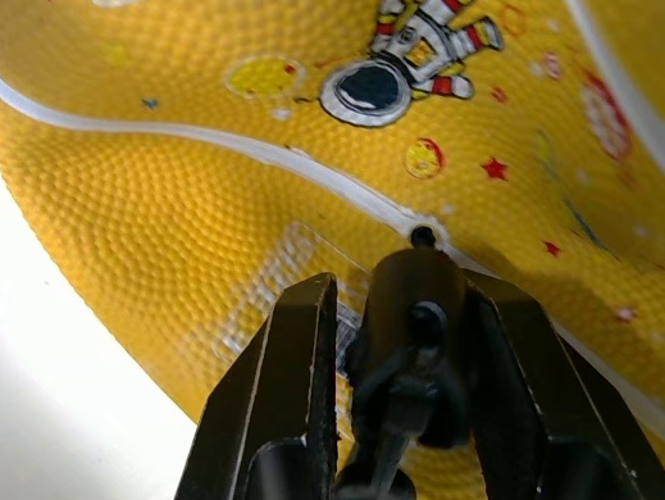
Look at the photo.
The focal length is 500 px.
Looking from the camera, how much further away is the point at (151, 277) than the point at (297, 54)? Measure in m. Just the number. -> 0.023
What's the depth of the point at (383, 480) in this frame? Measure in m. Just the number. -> 0.081
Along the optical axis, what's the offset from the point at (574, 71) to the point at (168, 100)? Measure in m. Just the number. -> 0.024
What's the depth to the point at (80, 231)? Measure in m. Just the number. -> 0.101
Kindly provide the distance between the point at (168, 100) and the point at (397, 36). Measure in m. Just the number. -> 0.041
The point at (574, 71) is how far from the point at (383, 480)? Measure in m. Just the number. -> 0.067
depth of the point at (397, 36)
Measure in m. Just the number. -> 0.082
